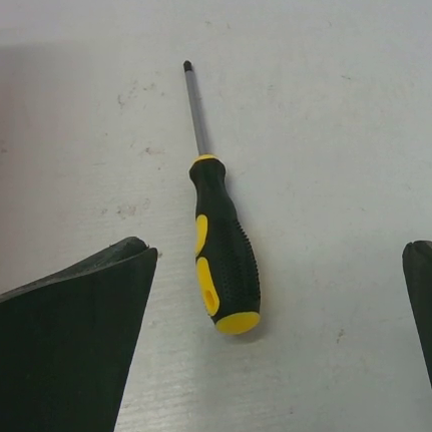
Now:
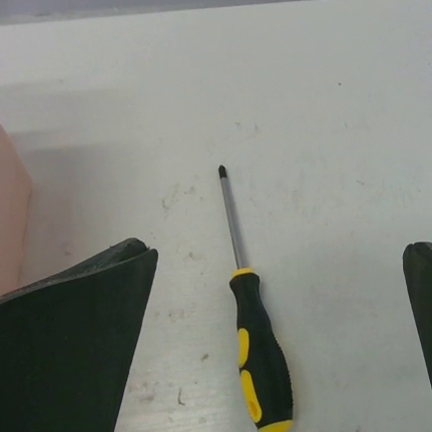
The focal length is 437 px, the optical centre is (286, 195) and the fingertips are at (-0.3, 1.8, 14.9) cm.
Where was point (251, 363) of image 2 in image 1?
[208, 249]
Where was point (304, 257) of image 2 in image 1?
[279, 150]
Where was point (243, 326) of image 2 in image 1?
[202, 213]
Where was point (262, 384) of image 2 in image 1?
[221, 270]
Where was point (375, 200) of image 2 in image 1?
[362, 94]
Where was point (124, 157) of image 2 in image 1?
[78, 55]
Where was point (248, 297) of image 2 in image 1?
[209, 183]
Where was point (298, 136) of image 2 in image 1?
[275, 34]
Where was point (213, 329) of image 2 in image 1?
[170, 225]
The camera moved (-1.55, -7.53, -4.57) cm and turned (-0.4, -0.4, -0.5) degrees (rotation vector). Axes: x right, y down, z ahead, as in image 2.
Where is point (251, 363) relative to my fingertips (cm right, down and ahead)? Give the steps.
Match in image 1: (208, 249)
Lens distortion: small
With the camera's turn undone = (208, 249) rotated by (0.4, 0.4, 0.5) degrees = (211, 245)
Disparity in y = 245 - 363 = -118 px
Pixels from centre = 245 - 195 = 50 px
Depth = (focal length * move down - pixels from centre * move ahead) / disparity = (437 * (-7.53) - 50 * (-4.57)) / (-118) = (-3290.61 - (-228.5)) / (-118) = -3062.11 / (-118) = 26.0 cm
Right of the camera = (x - centre x) * depth / focal length = (251 - 286) * 26.0 / 437 = -2.1 cm
Down from the camera = (y - centre y) * depth / focal length = (363 - 195) * 26.0 / 437 = 10.0 cm
Offset = (right, down, depth) - fingertips = (-2.1, 10.0, 26.0) - (-0.3, 1.8, 14.9) = (-1.8, 8.2, 11.1) cm
If I closed now, would that point be between the fingertips? no
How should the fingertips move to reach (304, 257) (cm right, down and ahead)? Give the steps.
Match in image 1: (279, 150)
Lens distortion: small
With the camera's turn undone = (279, 150) rotated by (0.4, 0.4, 0.5) degrees = (282, 147)
Disparity in y = 147 - 257 = -110 px
Pixels from centre = 147 - 195 = -48 px
Depth = (focal length * move down - pixels from centre * move ahead) / disparity = (437 * (-7.53) - (-48) * (-4.57)) / (-110) = (-3290.61 - 219.36) / (-110) = -3509.97 / (-110) = 31.9 cm
Right of the camera = (x - centre x) * depth / focal length = (304 - 286) * 31.9 / 437 = 1.3 cm
Down from the camera = (y - centre y) * depth / focal length = (257 - 195) * 31.9 / 437 = 4.5 cm
Offset = (right, down, depth) - fingertips = (1.3, 4.5, 31.9) - (-0.3, 1.8, 14.9) = (1.6, 2.7, 17.0) cm
If I closed now, would that point be between the fingertips? no
